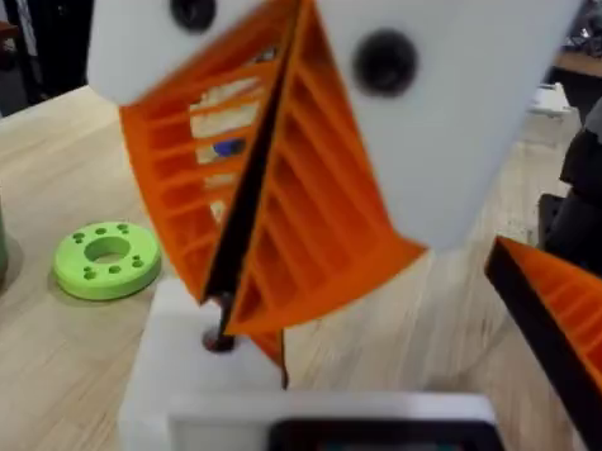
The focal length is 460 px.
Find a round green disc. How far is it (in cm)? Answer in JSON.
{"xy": [108, 255], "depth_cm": 42.4}
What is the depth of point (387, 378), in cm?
33.8
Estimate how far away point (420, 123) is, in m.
0.092
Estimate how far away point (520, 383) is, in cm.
34.3
